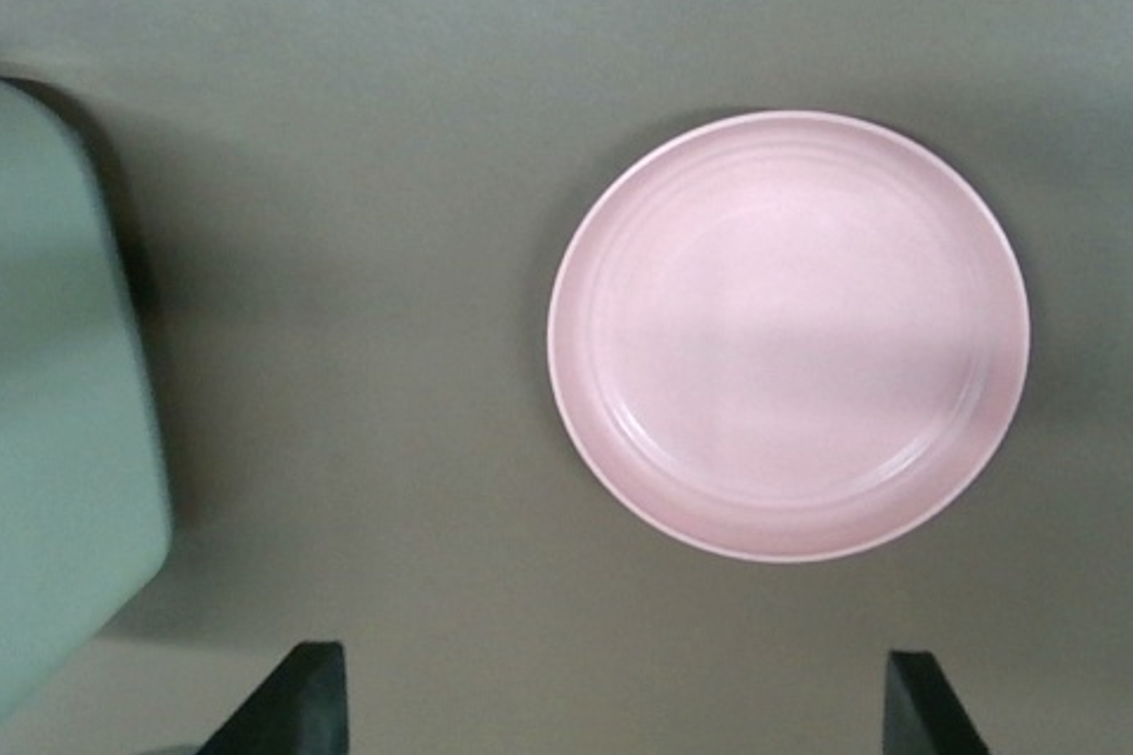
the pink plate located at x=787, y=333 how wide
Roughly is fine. That'd be about 0.20m.
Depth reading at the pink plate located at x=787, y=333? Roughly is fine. 0.40m, roughly.
